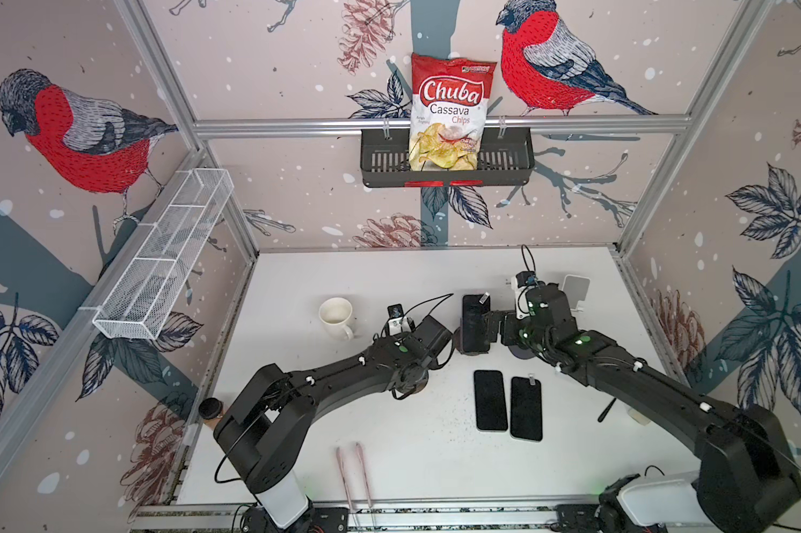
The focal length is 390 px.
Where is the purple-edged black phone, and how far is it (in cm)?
(472, 303), 94.4 cm
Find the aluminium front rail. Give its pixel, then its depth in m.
(151, 529), 0.762 m
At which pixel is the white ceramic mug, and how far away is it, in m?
(334, 312), 1.004 m
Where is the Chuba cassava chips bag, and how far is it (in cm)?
(446, 132), 87.5 cm
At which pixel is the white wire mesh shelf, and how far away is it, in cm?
(193, 199), 91.6 cm
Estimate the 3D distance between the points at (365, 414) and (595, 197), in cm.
88.7
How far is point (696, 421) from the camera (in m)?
0.456
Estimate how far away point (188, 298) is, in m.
0.965
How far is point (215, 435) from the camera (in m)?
0.482
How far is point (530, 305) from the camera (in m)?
0.674
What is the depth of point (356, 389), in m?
0.550
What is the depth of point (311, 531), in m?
0.737
